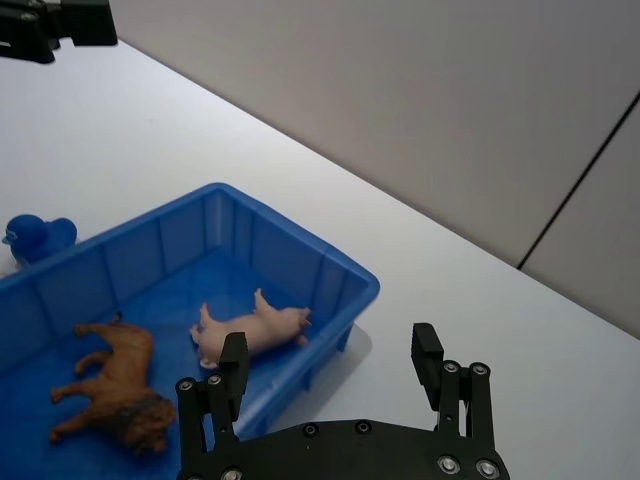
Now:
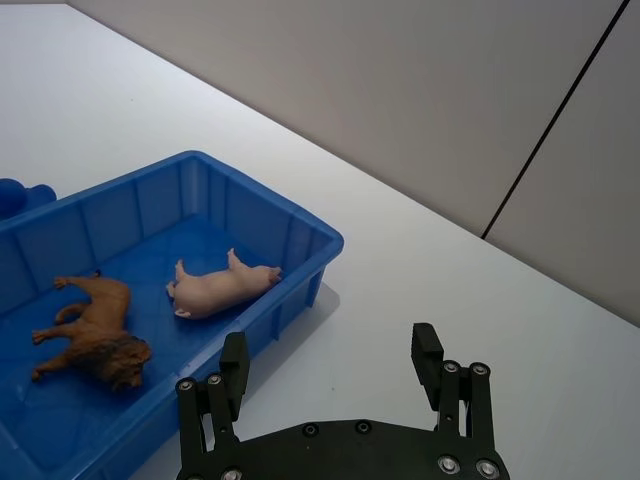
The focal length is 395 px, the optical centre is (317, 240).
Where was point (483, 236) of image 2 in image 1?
[519, 266]
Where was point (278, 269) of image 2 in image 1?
[307, 310]
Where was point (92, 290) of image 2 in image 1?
[114, 340]
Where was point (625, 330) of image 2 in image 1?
out of view
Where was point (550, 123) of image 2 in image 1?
[599, 151]
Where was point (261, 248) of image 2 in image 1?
[289, 286]
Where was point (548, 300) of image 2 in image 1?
[595, 340]
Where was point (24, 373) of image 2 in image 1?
[41, 433]
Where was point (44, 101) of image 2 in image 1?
[65, 124]
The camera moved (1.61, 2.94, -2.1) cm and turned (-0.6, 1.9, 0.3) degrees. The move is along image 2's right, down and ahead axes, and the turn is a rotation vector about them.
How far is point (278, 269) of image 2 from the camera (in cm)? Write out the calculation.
In image 1: (307, 310)
Lens distortion: small
Without the rotation = (307, 310) rotated by (0.6, -1.9, -0.3) degrees = (294, 306)
Parallax in y = 306 - 269 = 37 px
Pixels from centre = 306 - 240 = 66 px
Depth = (focal length * move down - pixels from centre * move ahead) / parallax = (395 * 2.94 - 66 * (-2.1)) / 37 = (1161.3 - (-138.6)) / 37 = 1299.9 / 37 = 35.1 cm
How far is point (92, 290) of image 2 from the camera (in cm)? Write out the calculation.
In image 1: (114, 340)
Lens distortion: small
Without the rotation = (114, 340) rotated by (0.6, -1.9, -0.3) degrees = (98, 338)
Parallax in y = 338 - 290 = 48 px
Pixels from centre = 338 - 240 = 98 px
Depth = (focal length * move down - pixels from centre * move ahead) / parallax = (395 * 2.94 - 98 * (-2.1)) / 48 = (1161.3 - (-205.8)) / 48 = 1367.1 / 48 = 28.5 cm
